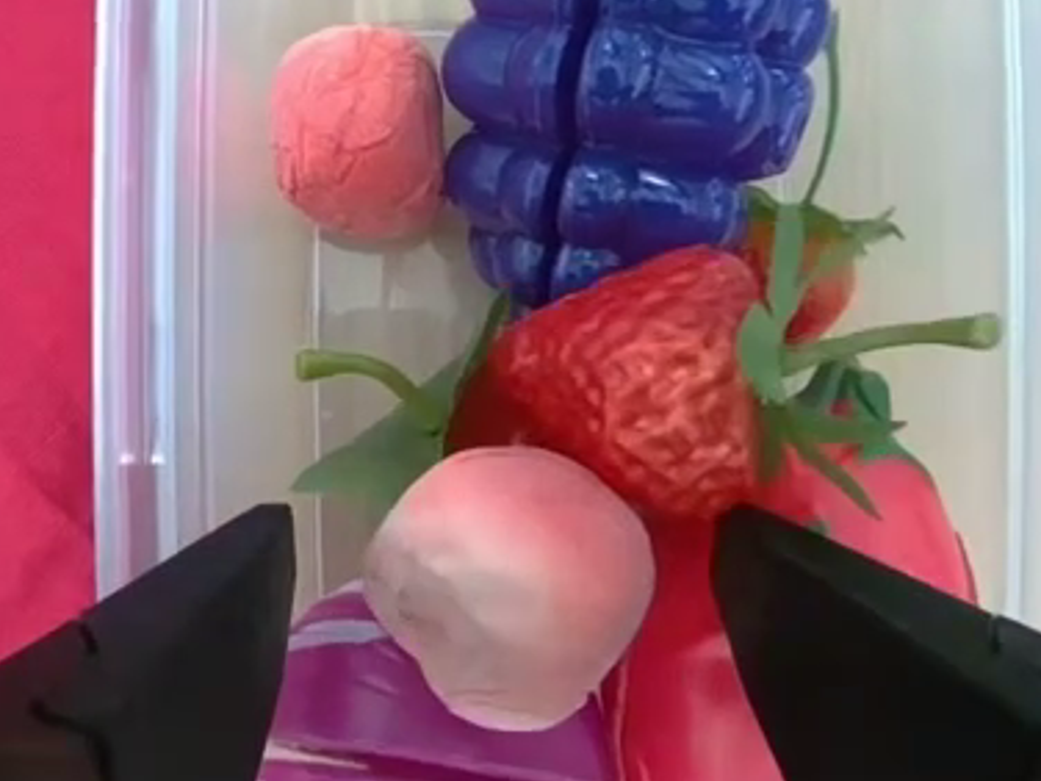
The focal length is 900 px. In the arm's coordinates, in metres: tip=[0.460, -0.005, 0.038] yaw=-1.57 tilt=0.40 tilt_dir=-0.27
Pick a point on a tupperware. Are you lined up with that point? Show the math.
Tupperware: at (150, 306)
Where the gripper would land: (510, 552)
Gap right in the image ≈ -0.050 m
Gap up in the image ≈ 0.034 m
Image right, in the arm's axes = (cos(yaw), sin(yaw)) = (cos(-1.57), sin(-1.57)) = (0.001, -1.000)
Image up, in the arm's axes = (-sin(yaw), cos(yaw)) = (1.000, 0.001)
Move = gap right × image right + gap up × image up = -0.050 × (0.001, -1.000) + 0.034 × (1.000, 0.001) = (0.034, 0.050) m
Target = tip + move = (0.460, -0.005) + (0.034, 0.050) = (0.494, 0.045) m
Distance to move = √(0.034² + 0.050²) = 0.060 m
Lined up (within 0.02 m)? 0.060 ≥ 0.02, so no
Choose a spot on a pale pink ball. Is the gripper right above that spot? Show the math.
Pale pink ball: at (510, 591)
Where the gripper would land: (510, 552)
Gap right in the image ≈ -0.004 m
Gap up in the image ≈ -0.001 m
Image right, in the arm's axes = (cos(yaw), sin(yaw)) = (cos(-1.57), sin(-1.57)) = (0.001, -1.000)
Image up, in the arm's axes = (-sin(yaw), cos(yaw)) = (1.000, 0.001)
Move = gap right × image right + gap up × image up = -0.004 × (0.001, -1.000) + (-0.001) × (1.000, 0.001) = (-0.001, 0.004) m
Target = tip + move = (0.460, -0.005) + (-0.001, 0.004) = (0.459, -0.001) m
Distance to move = √((-0.001)² + 0.004²) = 0.004 m
Lined up (within 0.02 m)? 0.004 < 0.02, so yes
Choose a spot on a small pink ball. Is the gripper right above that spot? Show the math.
Small pink ball: at (361, 137)
Where the gripper would land: (510, 552)
Gap right in the image ≈ -0.018 m
Gap up in the image ≈ 0.054 m
Image right, in the arm's axes = (cos(yaw), sin(yaw)) = (cos(-1.57), sin(-1.57)) = (0.001, -1.000)
Image up, in the arm's axes = (-sin(yaw), cos(yaw)) = (1.000, 0.001)
Move = gap right × image right + gap up × image up = -0.018 × (0.001, -1.000) + 0.054 × (1.000, 0.001) = (0.054, 0.018) m
Target = tip + move = (0.460, -0.005) + (0.054, 0.018) = (0.514, 0.013) m
Distance to move = √(0.054² + 0.018²) = 0.057 m
Lined up (within 0.02 m)? 0.057 ≥ 0.02, so no
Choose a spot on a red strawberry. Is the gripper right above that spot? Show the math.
Red strawberry: at (646, 386)
Where the gripper would land: (510, 552)
Gap right in the image ≈ 0.012 m
Gap up in the image ≈ 0.019 m
Image right, in the arm's axes = (cos(yaw), sin(yaw)) = (cos(-1.57), sin(-1.57)) = (0.001, -1.000)
Image up, in the arm's axes = (-sin(yaw), cos(yaw)) = (1.000, 0.001)
Move = gap right × image right + gap up × image up = 0.012 × (0.001, -1.000) + 0.019 × (1.000, 0.001) = (0.019, -0.012) m
Target = tip + move = (0.460, -0.005) + (0.019, -0.012) = (0.479, -0.017) m
Distance to move = √(0.019² + (-0.012)²) = 0.022 m
Lined up (within 0.02 m)? 0.022 ≥ 0.02, so no
